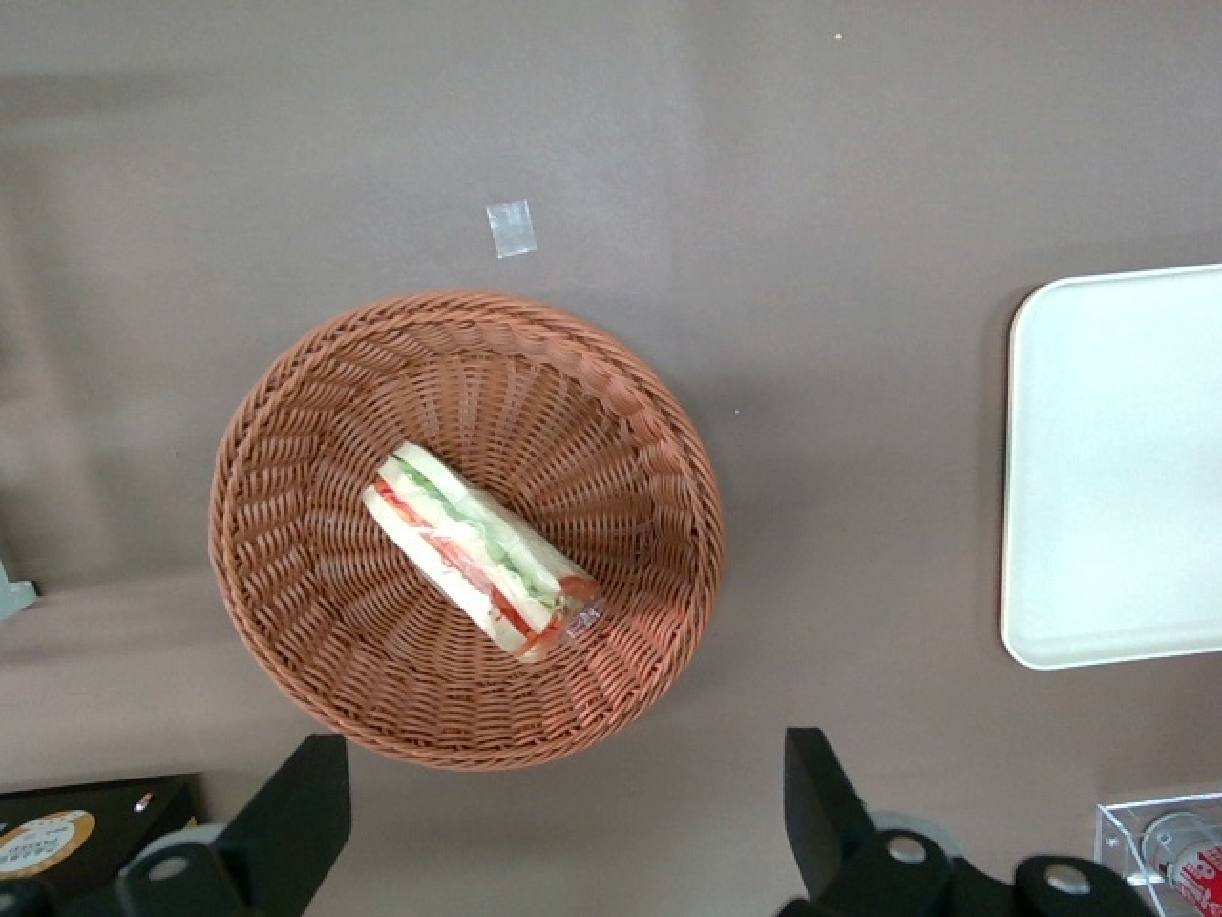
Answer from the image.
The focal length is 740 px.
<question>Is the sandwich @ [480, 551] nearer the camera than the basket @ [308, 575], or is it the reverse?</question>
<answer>The sandwich.</answer>
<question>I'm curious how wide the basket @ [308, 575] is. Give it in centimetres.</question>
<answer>~29.6 centimetres.</answer>
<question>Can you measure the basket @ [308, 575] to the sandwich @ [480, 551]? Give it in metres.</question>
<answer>~0.152 metres.</answer>
